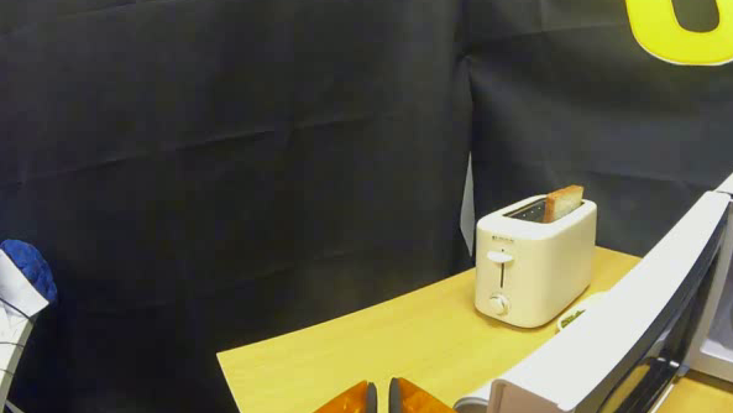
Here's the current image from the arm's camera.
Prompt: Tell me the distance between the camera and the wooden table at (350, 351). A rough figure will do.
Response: The camera is 51 centimetres from the wooden table at (350, 351).

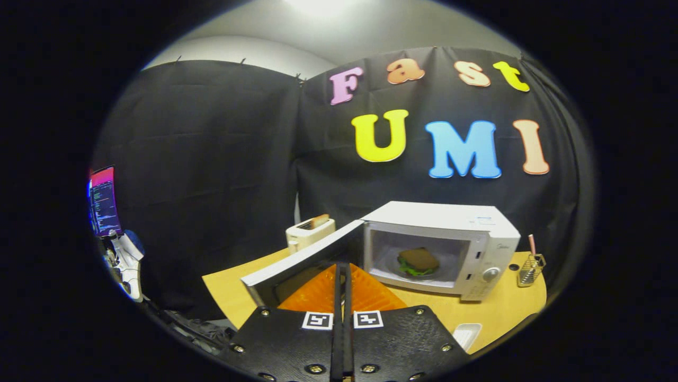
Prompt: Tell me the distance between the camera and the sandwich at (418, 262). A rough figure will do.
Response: The camera is 45 centimetres from the sandwich at (418, 262).

